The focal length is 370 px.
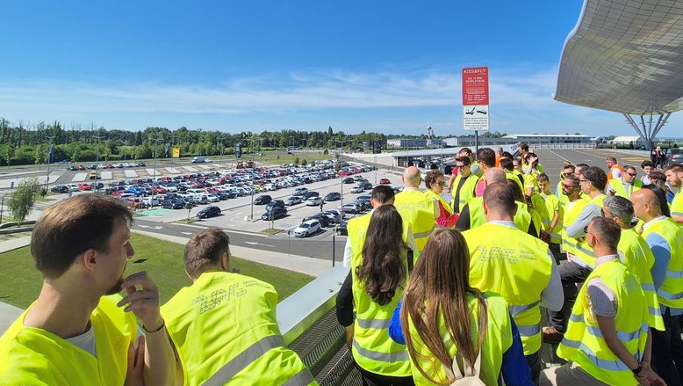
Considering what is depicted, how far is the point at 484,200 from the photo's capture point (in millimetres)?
2592

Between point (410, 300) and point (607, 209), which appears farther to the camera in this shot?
point (607, 209)

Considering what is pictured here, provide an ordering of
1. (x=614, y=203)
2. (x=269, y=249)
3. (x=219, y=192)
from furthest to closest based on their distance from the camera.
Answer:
(x=219, y=192)
(x=269, y=249)
(x=614, y=203)

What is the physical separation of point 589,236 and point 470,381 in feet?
5.48

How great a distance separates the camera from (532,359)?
2.39 metres

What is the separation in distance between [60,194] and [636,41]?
273 ft

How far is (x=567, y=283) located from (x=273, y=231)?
35.5 meters

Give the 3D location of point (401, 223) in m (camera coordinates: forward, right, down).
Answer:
(2.45, 0.42, 0.21)

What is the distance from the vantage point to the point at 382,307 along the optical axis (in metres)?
2.38

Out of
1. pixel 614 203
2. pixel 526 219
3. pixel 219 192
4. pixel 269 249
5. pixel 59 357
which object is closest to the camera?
pixel 59 357

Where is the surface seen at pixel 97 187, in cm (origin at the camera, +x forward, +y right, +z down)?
(6527, -4037, -100)

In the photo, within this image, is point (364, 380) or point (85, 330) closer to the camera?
point (85, 330)

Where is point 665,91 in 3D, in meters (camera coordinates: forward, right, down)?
(40.16, 39.13, -12.29)

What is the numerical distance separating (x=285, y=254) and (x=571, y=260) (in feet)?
88.0

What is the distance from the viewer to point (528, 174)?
6.55 metres

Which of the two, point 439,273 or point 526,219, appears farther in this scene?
point 526,219

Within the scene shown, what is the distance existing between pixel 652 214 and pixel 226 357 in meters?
3.62

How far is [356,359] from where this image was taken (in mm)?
2424

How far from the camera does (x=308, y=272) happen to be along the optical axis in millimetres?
24982

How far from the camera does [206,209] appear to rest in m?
48.1

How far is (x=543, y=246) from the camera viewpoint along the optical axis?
234 cm

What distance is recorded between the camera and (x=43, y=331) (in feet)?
3.90

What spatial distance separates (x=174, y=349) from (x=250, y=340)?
1.14ft
